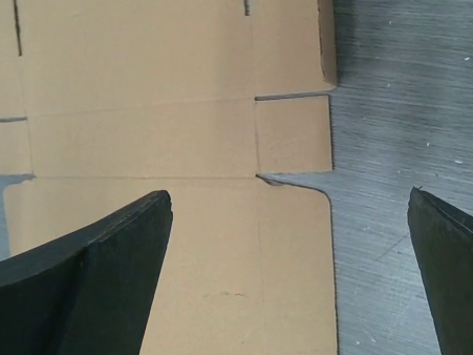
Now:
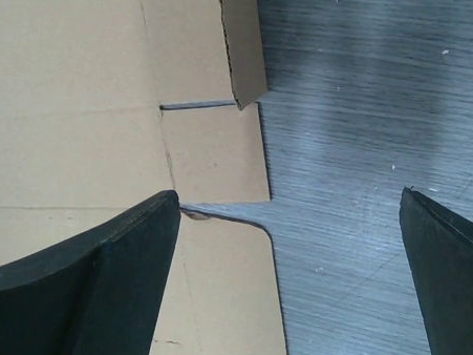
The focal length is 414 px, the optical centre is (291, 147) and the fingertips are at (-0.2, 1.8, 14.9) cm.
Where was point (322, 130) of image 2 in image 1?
[375, 116]
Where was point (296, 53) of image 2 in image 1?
[359, 59]
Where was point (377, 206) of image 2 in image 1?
[414, 175]
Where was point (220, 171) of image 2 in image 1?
[295, 147]
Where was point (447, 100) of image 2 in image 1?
[468, 93]
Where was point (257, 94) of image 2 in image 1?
[330, 86]
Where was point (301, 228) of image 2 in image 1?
[354, 193]
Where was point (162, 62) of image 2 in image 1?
[260, 65]
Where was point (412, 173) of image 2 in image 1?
[442, 149]
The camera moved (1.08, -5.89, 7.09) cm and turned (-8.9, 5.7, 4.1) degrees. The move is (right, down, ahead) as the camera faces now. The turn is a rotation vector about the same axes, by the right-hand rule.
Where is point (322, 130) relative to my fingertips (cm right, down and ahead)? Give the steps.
Same point in image 1: (375, 116)
Lens distortion: small
Corrected for the turn = (375, 116) rotated by (8.9, -5.7, -4.1) degrees = (330, 46)
Parallax in y = 46 − 130 = -84 px
Pixels from centre = 46 − 147 = -101 px
Depth = (focal length × move down − pixels from centre × move ahead) ÷ parallax = (414 × (-5.89) − (-101) × 7.09) ÷ (-84) = (-2438.46 − (-716.09)) ÷ (-84) = -1722.37 ÷ (-84) = 20.5 cm
Right of the camera = (x − centre x) × depth ÷ focal length = (322 − 291) × 20.5 ÷ 414 = 1.5 cm
Down from the camera = (y − centre y) × depth ÷ focal length = (130 − 147) × 20.5 ÷ 414 = -0.8 cm
From the fingertips = (right, down, depth) − fingertips = (1.5, -0.8, 20.5) − (-0.2, 1.8, 14.9) = (1.7, -2.6, 5.6) cm
Is that point where the fingertips would close? no
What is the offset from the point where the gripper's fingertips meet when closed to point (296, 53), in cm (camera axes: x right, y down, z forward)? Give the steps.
Same point in image 1: (359, 59)
Lens distortion: small
Corrected for the turn = (359, 59) rotated by (8.9, -5.7, -4.1) degrees = (310, -13)
Parallax in y = -13 − 53 = -66 px
Pixels from centre = -13 − 147 = -160 px
Depth = (focal length × move down − pixels from centre × move ahead) ÷ parallax = (414 × (-5.89) − (-160) × 7.09) ÷ (-66) = (-2438.46 − (-1134.4)) ÷ (-66) = -1304.06 ÷ (-66) = 19.8 cm
Right of the camera = (x − centre x) × depth ÷ focal length = (296 − 291) × 19.8 ÷ 414 = 0.2 cm
Down from the camera = (y − centre y) × depth ÷ focal length = (53 − 147) × 19.8 ÷ 414 = -4.5 cm
From the fingertips = (right, down, depth) − fingertips = (0.2, -4.5, 19.8) − (-0.2, 1.8, 14.9) = (0.4, -6.3, 4.9) cm
Is that point where the fingertips would close? no
